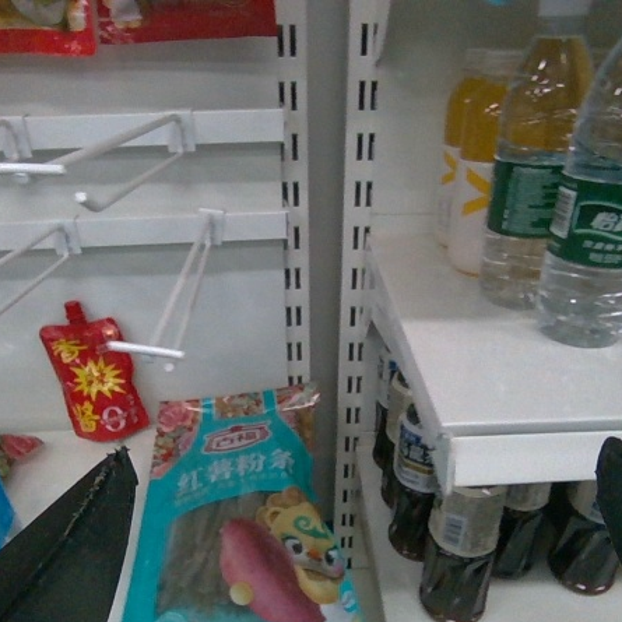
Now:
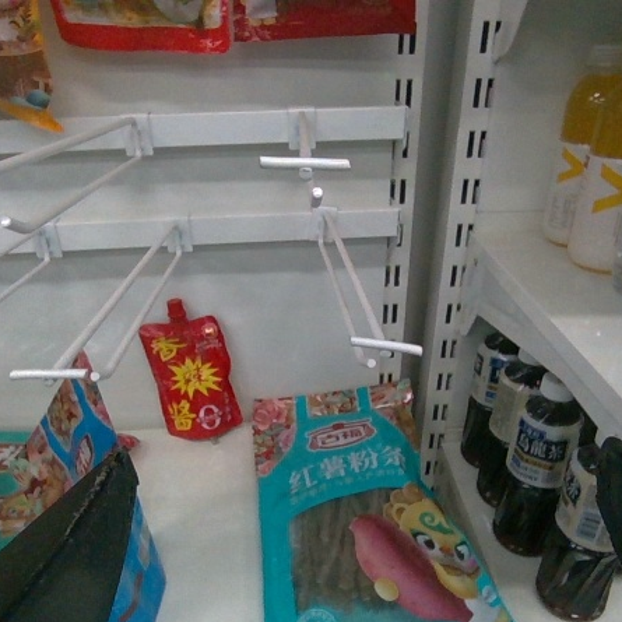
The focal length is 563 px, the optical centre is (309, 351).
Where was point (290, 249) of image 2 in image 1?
[185, 251]
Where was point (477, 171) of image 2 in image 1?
[368, 173]
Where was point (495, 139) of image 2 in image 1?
[384, 141]
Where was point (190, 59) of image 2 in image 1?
[65, 62]
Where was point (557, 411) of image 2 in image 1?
hidden
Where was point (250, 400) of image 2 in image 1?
[157, 402]
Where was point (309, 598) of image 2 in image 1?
[171, 602]
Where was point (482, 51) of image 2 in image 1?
[363, 53]
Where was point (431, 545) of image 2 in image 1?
[298, 549]
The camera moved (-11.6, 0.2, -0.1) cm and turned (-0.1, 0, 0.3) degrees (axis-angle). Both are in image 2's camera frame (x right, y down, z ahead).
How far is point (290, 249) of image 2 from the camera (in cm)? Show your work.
In image 1: (185, 251)
Lens distortion: small
Without the rotation = (185, 251) rotated by (0.1, 0, -0.3) degrees = (184, 251)
Parallax in x = 184 − 290 = -106 px
Pixels from centre = 184 − 309 = -125 px
Depth = (focal length × move right − pixels from centre × move ahead) ÷ parallax = (563 × (-11.6) − (-125) × (-0.1)) ÷ (-106) = (-6530.8 − 12.5) ÷ (-106) = -6543.3 ÷ (-106) = 61.7 cm
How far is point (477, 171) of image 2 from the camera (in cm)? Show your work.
In image 1: (368, 173)
Lens distortion: small
Without the rotation = (368, 173) rotated by (0.1, 0, -0.3) degrees = (367, 172)
Parallax in x = 367 − 477 = -110 px
Pixels from centre = 367 − 309 = 58 px
Depth = (focal length × move right − pixels from centre × move ahead) ÷ parallax = (563 × (-11.6) − 58 × (-0.1)) ÷ (-110) = (-6530.8 − (-5.8)) ÷ (-110) = -6525 ÷ (-110) = 59.3 cm
